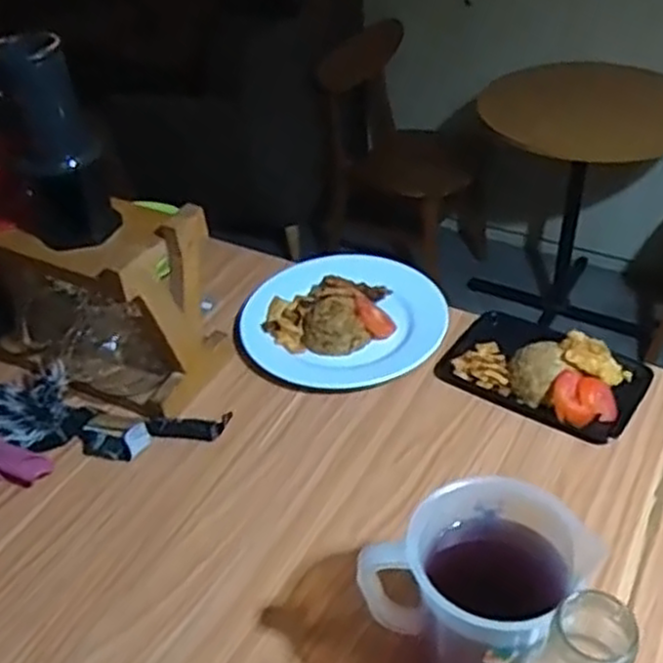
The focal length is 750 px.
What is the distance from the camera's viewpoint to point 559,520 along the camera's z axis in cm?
52.2

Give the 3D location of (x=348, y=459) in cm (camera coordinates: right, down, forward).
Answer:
(1.8, 13.5, 79.2)

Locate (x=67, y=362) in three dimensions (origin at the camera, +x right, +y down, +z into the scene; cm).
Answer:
(-29.1, 3.5, 82.9)

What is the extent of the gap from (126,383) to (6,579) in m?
0.26

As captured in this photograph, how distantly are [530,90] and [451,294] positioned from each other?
2.923 feet

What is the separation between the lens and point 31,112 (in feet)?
2.33

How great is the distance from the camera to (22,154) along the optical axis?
2.433ft

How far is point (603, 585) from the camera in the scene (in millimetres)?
659

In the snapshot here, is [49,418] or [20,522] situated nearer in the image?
[20,522]

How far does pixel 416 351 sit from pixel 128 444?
1.148ft

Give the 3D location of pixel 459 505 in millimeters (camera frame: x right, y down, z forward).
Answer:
(92, 125, 540)

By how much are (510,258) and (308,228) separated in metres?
0.77

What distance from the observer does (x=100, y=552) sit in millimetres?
726

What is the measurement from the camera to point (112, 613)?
26.46 inches

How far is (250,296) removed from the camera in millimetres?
996

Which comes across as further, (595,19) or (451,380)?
(595,19)

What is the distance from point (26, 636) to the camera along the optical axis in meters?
0.66

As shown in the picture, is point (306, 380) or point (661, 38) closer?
point (306, 380)

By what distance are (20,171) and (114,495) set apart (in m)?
0.34

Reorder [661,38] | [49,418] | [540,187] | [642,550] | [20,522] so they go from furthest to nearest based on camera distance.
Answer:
[540,187] > [661,38] > [49,418] > [20,522] > [642,550]

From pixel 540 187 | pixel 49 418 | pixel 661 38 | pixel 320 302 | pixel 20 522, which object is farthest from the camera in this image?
pixel 540 187

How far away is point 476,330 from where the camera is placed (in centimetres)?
92.5

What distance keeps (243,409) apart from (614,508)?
0.41 metres
